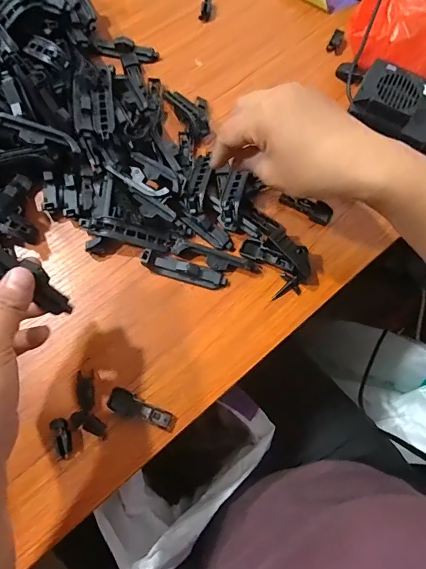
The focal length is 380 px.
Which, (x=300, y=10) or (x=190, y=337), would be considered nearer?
(x=190, y=337)

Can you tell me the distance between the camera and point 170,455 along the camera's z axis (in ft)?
1.533

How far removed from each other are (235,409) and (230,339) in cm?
16.2

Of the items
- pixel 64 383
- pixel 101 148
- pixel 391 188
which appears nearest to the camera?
pixel 391 188

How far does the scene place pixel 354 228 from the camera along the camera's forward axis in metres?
0.370

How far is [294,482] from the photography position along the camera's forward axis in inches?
14.92

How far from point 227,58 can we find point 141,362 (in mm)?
339

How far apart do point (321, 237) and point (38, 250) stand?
0.257 m

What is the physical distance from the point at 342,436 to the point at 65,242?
1.206 ft

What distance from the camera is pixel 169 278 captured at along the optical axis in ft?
1.097

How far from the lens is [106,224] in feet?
1.061

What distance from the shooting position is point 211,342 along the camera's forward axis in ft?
1.057

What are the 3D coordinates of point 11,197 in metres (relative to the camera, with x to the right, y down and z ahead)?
(-0.163, -0.070, 0.308)

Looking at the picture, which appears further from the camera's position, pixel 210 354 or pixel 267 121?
pixel 210 354

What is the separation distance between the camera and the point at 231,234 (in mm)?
351

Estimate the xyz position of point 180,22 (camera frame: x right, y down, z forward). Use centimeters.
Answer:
(-3.7, -29.4, 43.0)

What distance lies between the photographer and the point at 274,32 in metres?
0.433

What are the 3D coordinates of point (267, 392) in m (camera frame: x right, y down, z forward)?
(0.067, 0.132, 0.460)

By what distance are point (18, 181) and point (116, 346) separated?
0.175 meters

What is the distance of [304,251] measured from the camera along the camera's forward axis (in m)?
0.328

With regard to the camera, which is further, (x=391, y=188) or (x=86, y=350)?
(x=86, y=350)

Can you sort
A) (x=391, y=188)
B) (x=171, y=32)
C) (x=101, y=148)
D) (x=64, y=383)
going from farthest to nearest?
(x=171, y=32) > (x=101, y=148) > (x=64, y=383) > (x=391, y=188)

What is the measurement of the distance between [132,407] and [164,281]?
0.107 m
